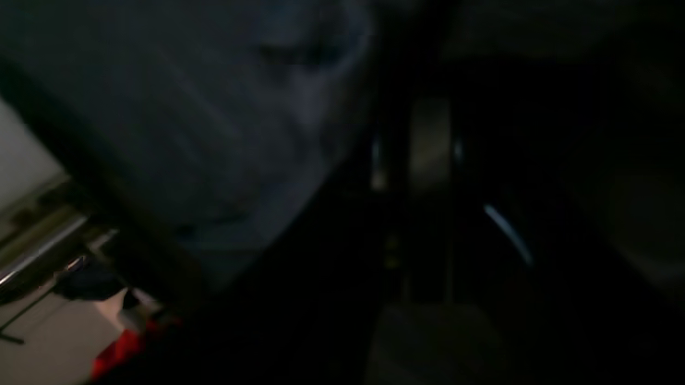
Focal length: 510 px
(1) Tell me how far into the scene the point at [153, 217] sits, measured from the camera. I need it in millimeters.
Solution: Roughly 548 mm
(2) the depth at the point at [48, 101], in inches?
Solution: Roughly 19 in
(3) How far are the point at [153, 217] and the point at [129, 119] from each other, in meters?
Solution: Roughly 0.21 m
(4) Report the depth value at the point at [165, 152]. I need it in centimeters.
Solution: Roughly 36 cm
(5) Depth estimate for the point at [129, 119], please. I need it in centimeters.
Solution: Roughly 36 cm
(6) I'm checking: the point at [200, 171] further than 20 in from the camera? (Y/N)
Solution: N
